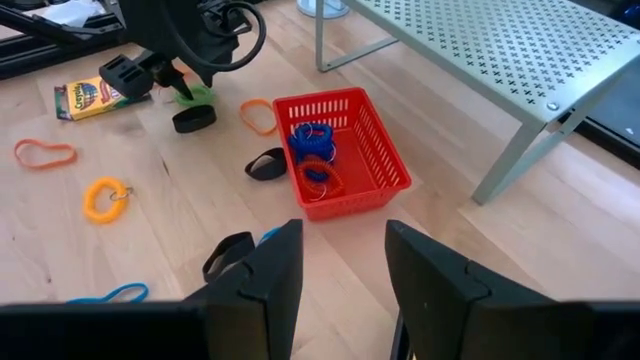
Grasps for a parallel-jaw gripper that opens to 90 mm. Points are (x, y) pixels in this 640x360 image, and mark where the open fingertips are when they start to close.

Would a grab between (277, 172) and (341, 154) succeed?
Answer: Yes

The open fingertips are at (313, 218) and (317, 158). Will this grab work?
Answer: No

